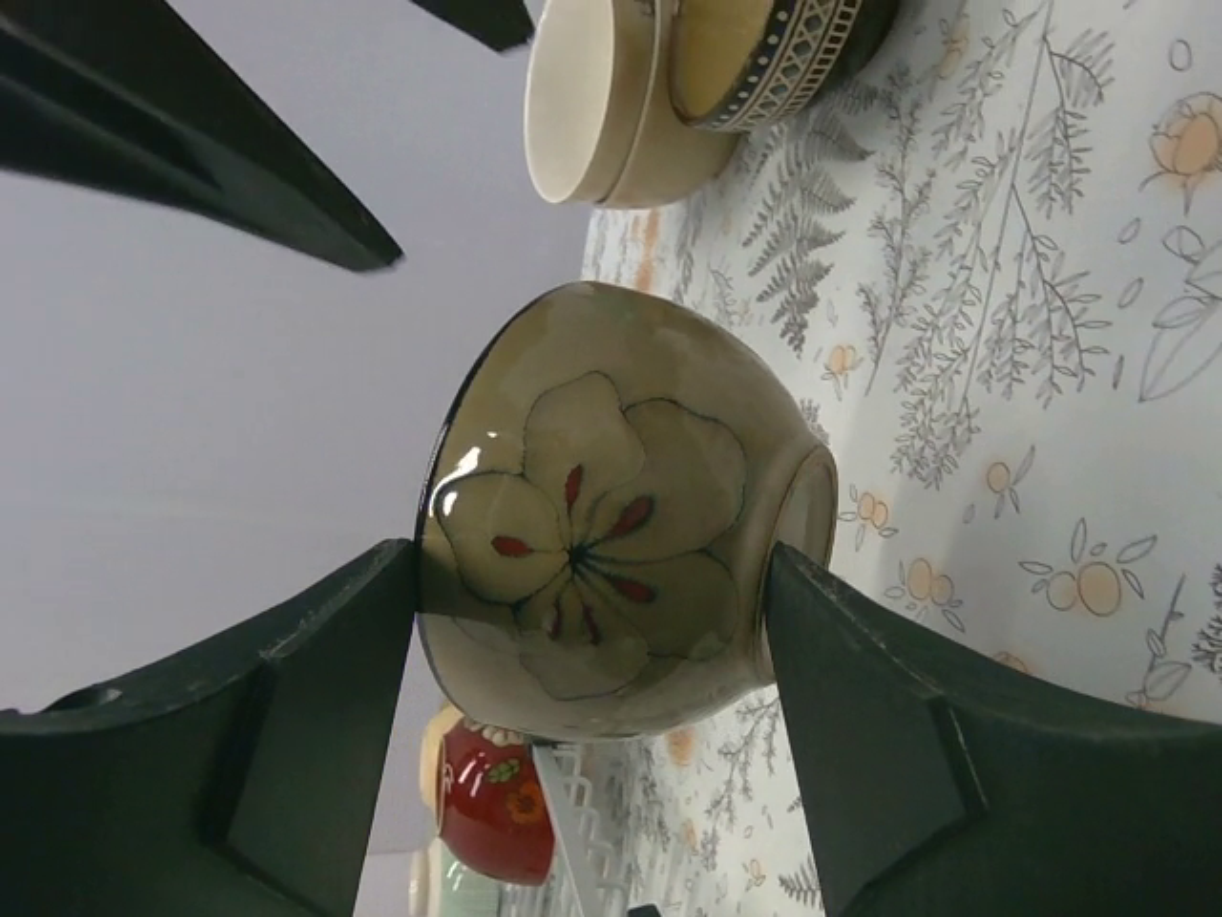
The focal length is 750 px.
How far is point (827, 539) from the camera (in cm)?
16.9
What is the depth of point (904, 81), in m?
0.27
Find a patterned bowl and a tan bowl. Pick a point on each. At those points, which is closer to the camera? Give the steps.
Patterned bowl: at (625, 463), depth ~ 13.7 cm
Tan bowl: at (592, 52), depth ~ 41.4 cm
Comparison: 13.7 < 41.4
Closer: patterned bowl
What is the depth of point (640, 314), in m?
0.16
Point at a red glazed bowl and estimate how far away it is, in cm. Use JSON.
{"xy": [493, 826], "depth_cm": 42.2}
